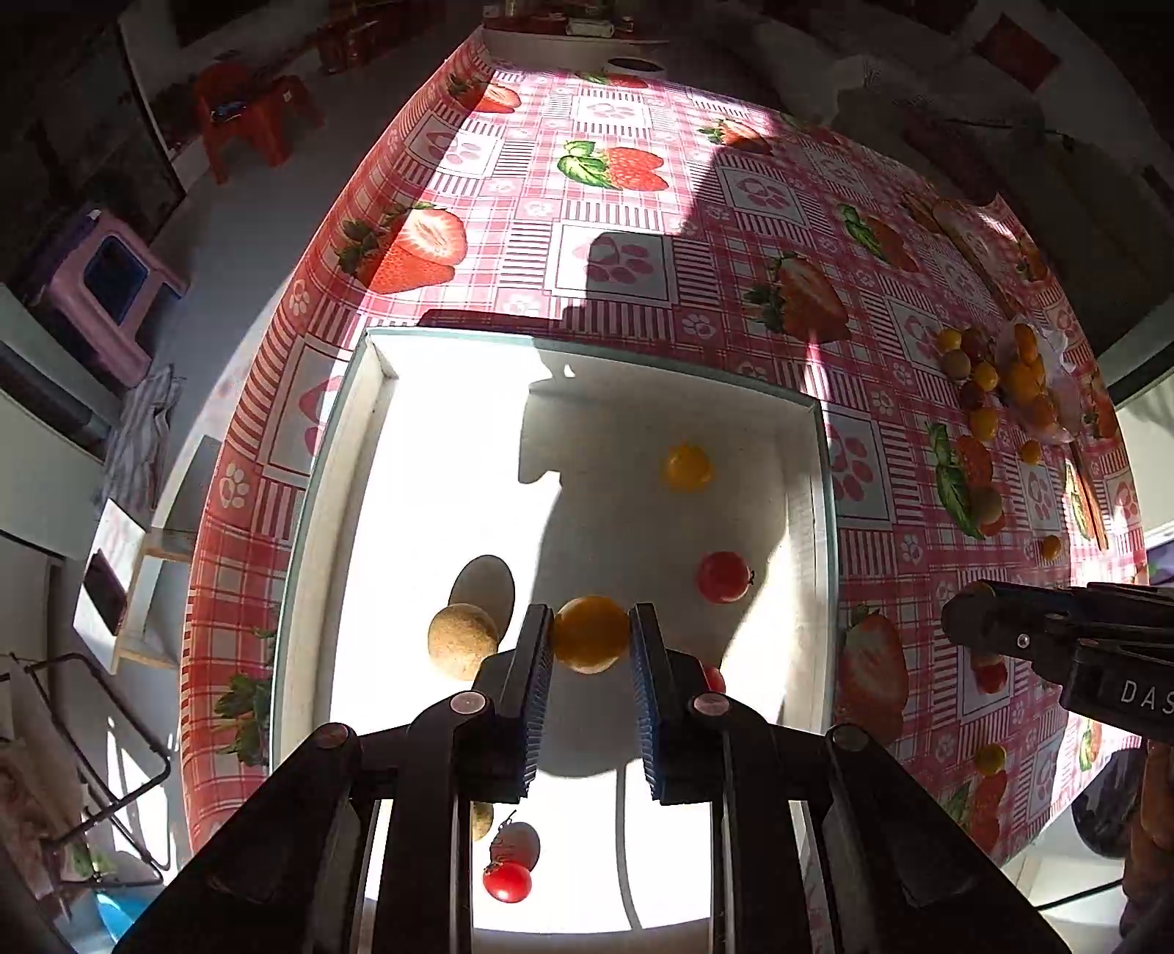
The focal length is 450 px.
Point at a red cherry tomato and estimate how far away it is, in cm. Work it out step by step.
Position in the image: (723, 574)
Edge pixels: (724, 551), (724, 602)
Size in pixels = 602 - 551 = 51 px
Real size: about 2.1 cm
Distance = focal length * real size / size in pixels = 450 * 2.1 / 51 = 18.5 cm
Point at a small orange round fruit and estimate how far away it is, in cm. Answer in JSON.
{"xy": [588, 634], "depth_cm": 11.5}
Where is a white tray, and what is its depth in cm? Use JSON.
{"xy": [467, 445], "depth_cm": 19.2}
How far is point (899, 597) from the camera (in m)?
0.200
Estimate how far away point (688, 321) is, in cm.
23.4
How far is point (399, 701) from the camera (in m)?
0.155
